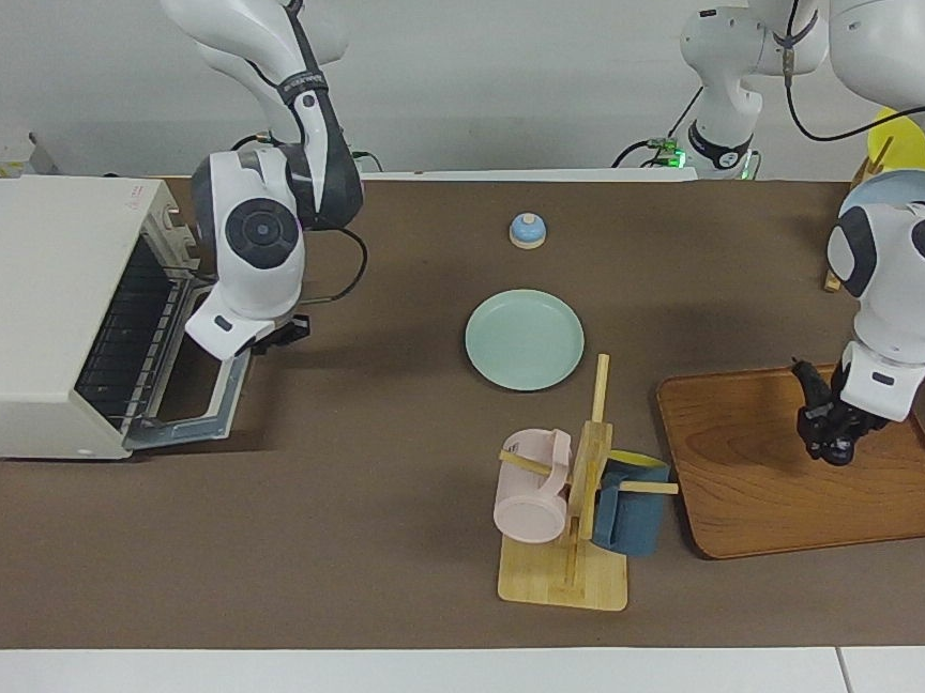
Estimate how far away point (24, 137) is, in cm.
185.1
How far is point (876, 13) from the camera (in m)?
0.70
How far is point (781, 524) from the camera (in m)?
0.87
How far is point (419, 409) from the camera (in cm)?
96.5
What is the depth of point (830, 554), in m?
0.85
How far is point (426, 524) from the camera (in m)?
0.87
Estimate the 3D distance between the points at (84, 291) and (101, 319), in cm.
5.5
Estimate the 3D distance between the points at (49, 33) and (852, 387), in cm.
190.8
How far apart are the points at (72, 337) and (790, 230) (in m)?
1.11
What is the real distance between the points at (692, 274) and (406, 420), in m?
0.54
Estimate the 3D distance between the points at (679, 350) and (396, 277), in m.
0.48
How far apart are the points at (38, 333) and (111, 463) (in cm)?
21.1
